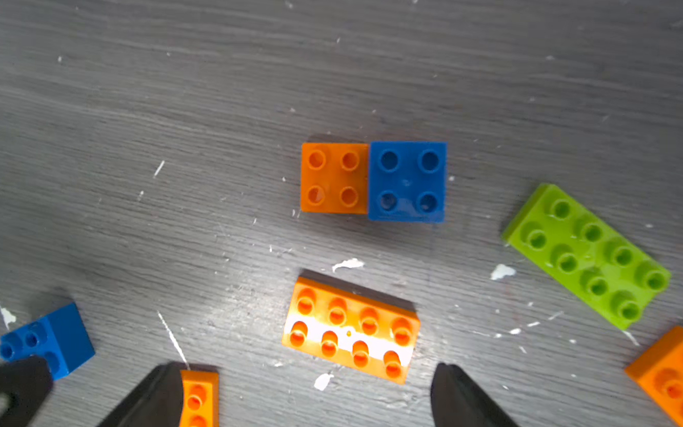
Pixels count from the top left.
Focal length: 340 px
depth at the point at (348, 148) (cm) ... 16.3
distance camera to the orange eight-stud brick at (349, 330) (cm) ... 17.5
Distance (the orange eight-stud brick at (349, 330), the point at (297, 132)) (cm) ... 9.5
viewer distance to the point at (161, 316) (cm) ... 19.0
